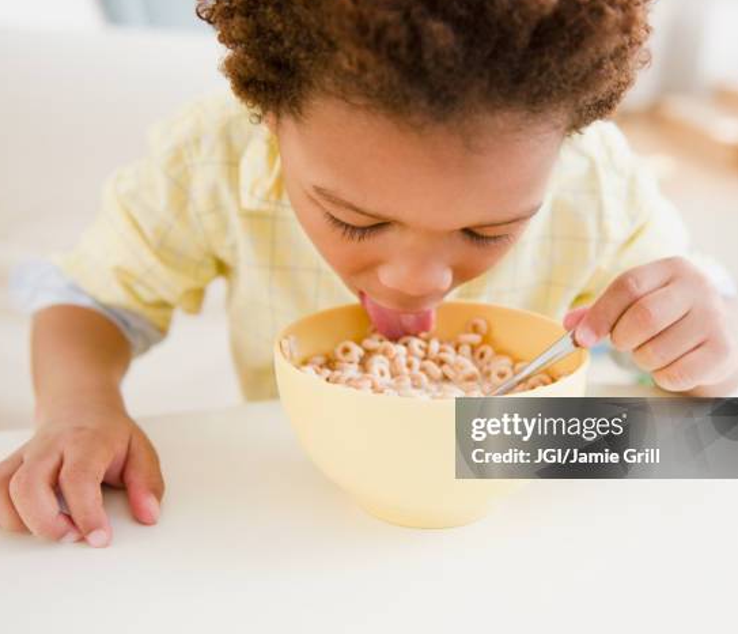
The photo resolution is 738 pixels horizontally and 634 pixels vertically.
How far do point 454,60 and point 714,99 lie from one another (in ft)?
15.1

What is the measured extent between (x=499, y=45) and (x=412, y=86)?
53 millimetres

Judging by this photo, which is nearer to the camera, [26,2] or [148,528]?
[148,528]

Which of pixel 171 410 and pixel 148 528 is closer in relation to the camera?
pixel 148 528

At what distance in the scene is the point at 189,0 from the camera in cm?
199

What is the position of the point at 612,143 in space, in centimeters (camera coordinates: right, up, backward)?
(25, 18, -96)

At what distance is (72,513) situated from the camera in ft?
2.00

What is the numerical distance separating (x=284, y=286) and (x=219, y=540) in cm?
45

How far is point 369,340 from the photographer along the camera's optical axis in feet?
2.31

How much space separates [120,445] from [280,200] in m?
0.32

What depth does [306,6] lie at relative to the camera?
543 mm

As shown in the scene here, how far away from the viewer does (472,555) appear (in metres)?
0.57

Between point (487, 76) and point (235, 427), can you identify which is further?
point (235, 427)

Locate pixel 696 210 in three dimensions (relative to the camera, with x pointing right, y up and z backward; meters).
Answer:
(1.12, 0.36, -3.17)

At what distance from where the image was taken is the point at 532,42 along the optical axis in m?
0.53

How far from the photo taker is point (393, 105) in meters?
0.55

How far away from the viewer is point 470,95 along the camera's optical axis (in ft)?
1.77

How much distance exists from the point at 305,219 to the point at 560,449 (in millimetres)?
245

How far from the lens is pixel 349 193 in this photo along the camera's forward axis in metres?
0.59

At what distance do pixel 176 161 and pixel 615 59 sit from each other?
51 cm

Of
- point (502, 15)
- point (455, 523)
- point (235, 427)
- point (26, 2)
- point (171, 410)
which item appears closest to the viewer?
point (502, 15)

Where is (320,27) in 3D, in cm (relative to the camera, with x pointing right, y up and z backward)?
(-3, 17, -54)

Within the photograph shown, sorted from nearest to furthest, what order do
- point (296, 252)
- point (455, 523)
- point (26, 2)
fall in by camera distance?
1. point (455, 523)
2. point (296, 252)
3. point (26, 2)
